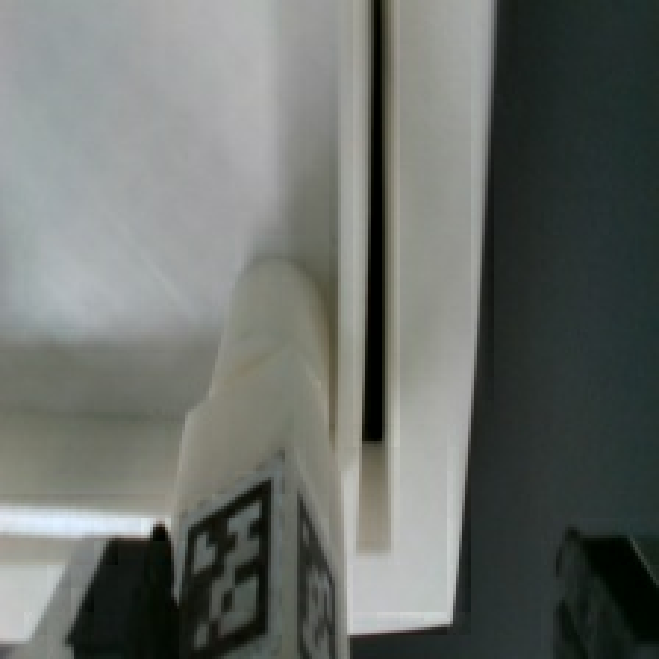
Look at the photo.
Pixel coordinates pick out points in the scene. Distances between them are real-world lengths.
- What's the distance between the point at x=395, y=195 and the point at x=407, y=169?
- about 0.004 m
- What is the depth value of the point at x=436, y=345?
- about 0.116 m
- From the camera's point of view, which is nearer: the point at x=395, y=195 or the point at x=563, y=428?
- the point at x=395, y=195
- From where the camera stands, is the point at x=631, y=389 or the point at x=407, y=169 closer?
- the point at x=407, y=169
